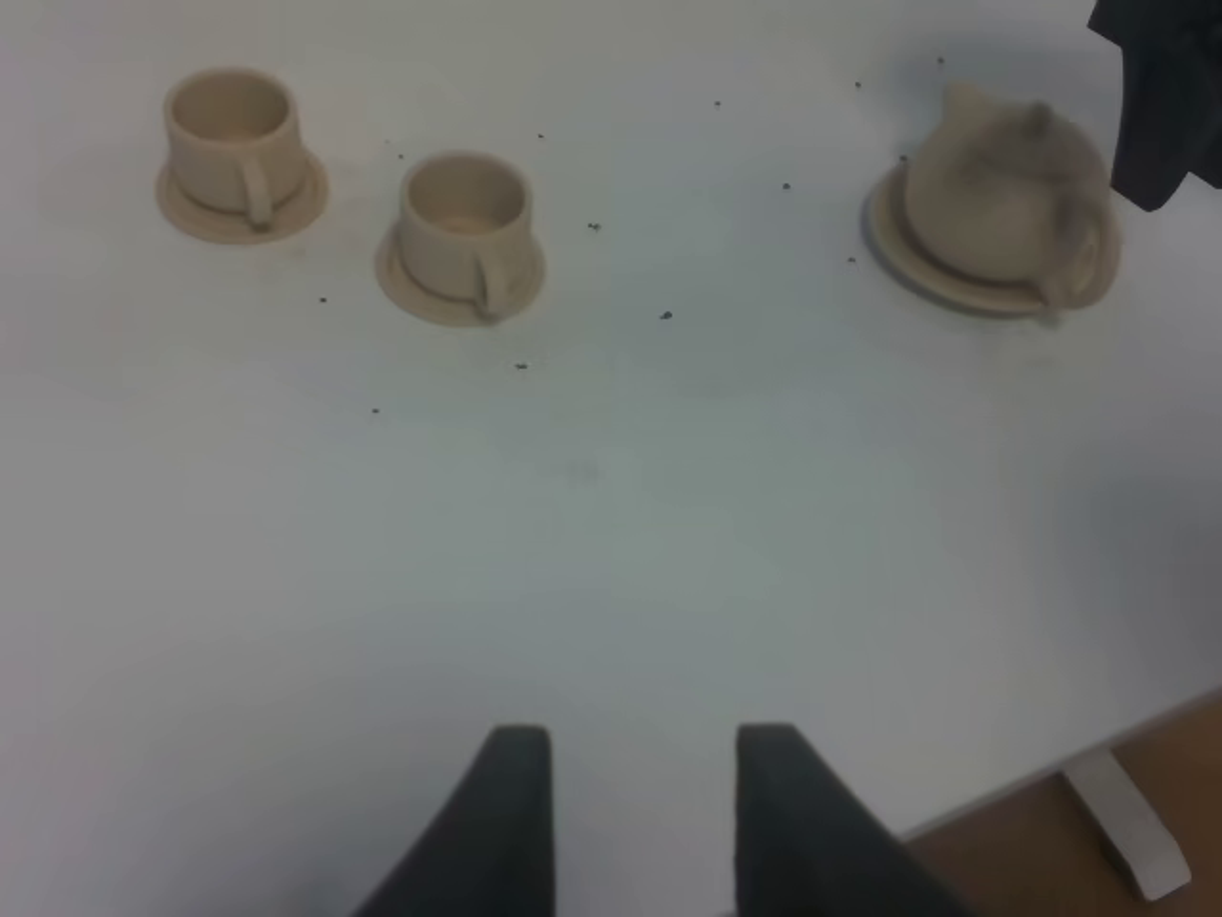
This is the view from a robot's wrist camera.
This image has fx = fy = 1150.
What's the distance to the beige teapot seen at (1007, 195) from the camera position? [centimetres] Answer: Approx. 48.6cm.
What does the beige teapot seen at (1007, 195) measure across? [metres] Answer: Approx. 0.093m.
